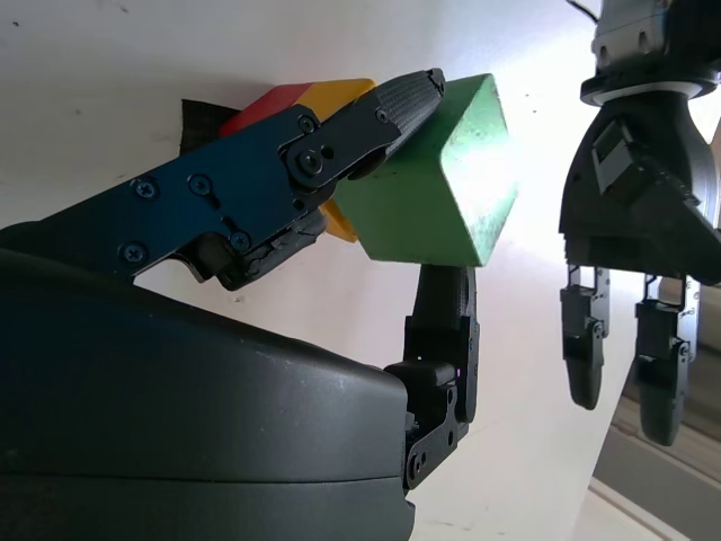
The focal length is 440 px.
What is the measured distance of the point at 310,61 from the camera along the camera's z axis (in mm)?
251

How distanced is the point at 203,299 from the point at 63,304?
21.9 centimetres

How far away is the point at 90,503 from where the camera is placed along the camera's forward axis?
48 millimetres

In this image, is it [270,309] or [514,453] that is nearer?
[270,309]

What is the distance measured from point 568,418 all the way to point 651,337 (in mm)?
390

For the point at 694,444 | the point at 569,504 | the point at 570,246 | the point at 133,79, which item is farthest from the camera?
the point at 694,444

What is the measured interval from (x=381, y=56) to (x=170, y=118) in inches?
5.27

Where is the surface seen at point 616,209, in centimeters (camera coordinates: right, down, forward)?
(13.9, -3.5, 24.9)

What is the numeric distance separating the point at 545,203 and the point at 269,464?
1.340 feet

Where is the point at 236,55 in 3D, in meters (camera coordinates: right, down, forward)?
(-0.070, -0.112, 0.229)

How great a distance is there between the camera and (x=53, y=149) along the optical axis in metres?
0.196

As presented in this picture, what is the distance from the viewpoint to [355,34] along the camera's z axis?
26.1 centimetres

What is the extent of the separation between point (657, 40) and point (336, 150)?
0.222 metres

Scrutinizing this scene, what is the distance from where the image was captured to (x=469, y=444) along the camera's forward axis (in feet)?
1.535

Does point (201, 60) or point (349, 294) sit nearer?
point (201, 60)

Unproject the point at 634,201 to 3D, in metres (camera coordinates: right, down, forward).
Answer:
(0.127, -0.034, 0.211)

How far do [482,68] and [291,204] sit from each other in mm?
290

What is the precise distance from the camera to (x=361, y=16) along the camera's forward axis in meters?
0.261

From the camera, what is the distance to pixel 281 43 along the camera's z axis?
0.239 metres

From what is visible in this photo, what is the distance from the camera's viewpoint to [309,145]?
0.301 ft

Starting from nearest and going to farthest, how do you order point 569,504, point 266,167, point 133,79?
point 266,167 < point 133,79 < point 569,504

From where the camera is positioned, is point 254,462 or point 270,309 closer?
point 254,462

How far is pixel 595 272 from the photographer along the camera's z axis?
285mm
